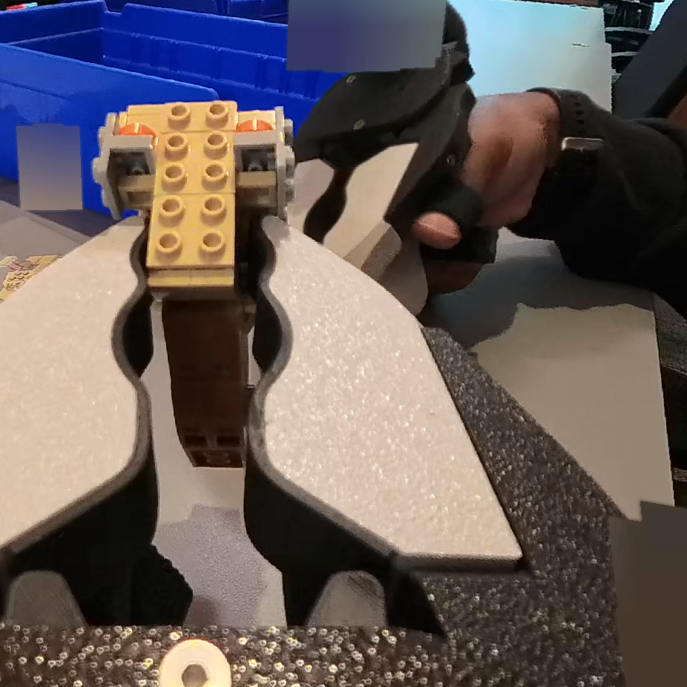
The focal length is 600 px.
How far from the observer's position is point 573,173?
330 mm

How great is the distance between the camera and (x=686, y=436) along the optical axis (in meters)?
0.459

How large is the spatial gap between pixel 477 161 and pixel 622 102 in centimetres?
89.8

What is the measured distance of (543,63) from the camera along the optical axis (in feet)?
4.230

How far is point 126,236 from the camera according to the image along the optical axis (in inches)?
4.20

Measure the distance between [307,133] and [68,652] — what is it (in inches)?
11.03

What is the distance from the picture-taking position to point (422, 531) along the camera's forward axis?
7.1 centimetres

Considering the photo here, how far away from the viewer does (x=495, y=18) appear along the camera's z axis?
1875mm

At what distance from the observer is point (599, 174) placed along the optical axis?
332mm

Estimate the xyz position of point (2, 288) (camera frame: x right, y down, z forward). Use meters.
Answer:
(-0.181, -0.028, 0.283)

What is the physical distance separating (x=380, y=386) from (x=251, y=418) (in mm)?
19

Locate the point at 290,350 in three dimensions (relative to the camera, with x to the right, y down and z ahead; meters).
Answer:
(-0.009, 0.001, 0.090)

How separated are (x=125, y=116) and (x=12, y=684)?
0.335 ft

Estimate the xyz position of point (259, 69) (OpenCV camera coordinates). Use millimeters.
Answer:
(-73, -232, 477)

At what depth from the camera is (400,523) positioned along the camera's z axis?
7.1 centimetres

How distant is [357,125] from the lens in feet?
0.896
